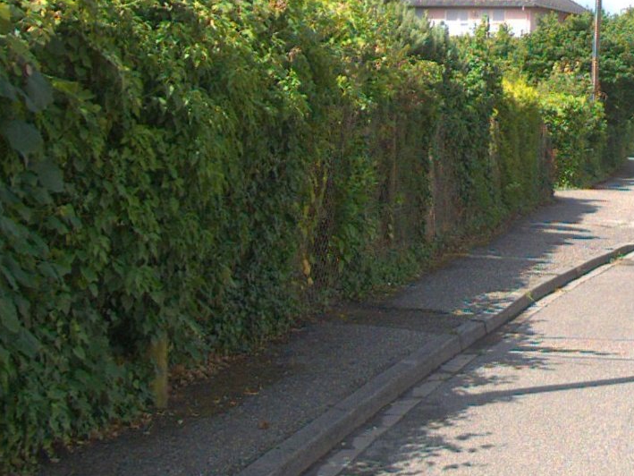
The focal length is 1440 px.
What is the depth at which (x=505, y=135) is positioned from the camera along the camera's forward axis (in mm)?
23461

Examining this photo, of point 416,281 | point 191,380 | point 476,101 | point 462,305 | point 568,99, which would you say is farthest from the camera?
point 568,99

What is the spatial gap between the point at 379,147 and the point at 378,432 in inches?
220

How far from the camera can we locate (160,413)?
24.6ft

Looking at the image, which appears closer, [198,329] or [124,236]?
[124,236]

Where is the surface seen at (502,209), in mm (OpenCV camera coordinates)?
(2746, -391, 21456)

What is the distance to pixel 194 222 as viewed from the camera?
23.6 feet

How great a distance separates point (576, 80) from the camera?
130ft

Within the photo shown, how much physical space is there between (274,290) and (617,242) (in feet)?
37.8

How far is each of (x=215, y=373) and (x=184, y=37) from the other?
2.18 meters

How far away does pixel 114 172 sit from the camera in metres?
6.62

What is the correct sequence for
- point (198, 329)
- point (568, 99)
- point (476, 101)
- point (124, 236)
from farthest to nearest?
point (568, 99) → point (476, 101) → point (198, 329) → point (124, 236)

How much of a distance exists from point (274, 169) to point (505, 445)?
8.75 feet

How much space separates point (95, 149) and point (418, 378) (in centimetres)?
328

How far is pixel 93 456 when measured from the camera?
6.59 meters

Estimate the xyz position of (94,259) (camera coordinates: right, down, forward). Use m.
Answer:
(-0.96, 0.08, 6.53)

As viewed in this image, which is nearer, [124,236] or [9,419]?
[9,419]

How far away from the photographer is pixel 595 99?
141 feet

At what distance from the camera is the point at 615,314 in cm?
1280

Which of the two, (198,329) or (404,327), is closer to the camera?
(198,329)

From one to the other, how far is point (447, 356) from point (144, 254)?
352cm

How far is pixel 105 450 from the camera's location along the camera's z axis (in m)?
6.64

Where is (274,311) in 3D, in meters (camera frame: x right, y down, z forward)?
(-0.27, 0.45, 9.52)
